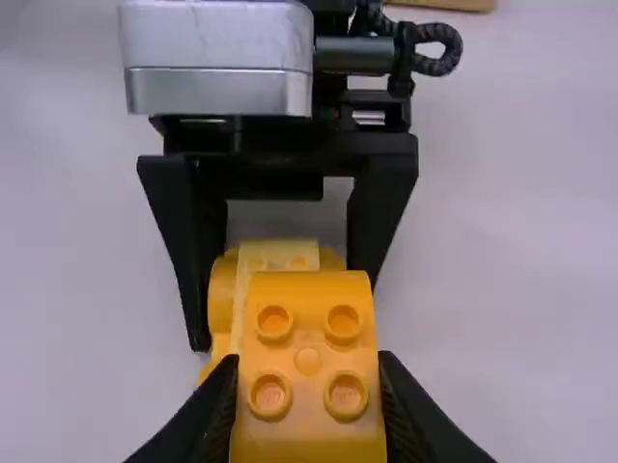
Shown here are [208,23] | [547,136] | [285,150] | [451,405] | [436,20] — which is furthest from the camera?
[436,20]

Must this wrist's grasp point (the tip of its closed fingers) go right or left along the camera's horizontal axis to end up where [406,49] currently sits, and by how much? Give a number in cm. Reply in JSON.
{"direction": "right", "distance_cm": 2.3}

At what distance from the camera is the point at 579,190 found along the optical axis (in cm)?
24.2

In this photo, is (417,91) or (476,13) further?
(476,13)

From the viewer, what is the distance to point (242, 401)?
8.2cm

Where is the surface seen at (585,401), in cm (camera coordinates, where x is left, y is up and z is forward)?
(-12.0, -7.3, 16.4)

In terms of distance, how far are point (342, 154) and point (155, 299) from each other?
4.33 inches

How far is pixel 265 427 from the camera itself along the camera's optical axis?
0.079m

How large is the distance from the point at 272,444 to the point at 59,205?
0.191 metres

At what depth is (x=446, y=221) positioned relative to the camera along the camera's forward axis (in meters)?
0.218

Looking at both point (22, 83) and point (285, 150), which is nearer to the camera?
point (285, 150)

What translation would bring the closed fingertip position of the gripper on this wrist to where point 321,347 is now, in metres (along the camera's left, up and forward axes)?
(-0.002, 0.009, -0.006)

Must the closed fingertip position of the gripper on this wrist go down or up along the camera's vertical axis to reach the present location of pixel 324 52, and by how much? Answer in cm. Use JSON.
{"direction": "up", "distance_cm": 7.9}

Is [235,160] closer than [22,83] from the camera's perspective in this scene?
Yes

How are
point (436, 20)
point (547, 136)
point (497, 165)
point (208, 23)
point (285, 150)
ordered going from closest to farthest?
point (208, 23)
point (285, 150)
point (497, 165)
point (547, 136)
point (436, 20)

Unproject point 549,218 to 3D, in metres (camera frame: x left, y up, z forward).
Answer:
(-0.144, 0.011, 0.226)

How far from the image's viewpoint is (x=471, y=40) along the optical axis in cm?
35.0

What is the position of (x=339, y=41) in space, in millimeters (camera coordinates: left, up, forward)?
(-7, 47, 91)

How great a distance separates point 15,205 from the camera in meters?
0.203

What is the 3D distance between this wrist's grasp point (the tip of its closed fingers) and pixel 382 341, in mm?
86

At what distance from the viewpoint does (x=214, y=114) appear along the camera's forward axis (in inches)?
3.27

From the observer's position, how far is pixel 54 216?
20.1 cm

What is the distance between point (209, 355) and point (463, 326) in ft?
0.391

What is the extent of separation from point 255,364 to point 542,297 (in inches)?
6.69

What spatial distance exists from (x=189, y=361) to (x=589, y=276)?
210 mm

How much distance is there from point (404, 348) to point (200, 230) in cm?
10.4

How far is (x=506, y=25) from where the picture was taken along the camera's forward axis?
373mm
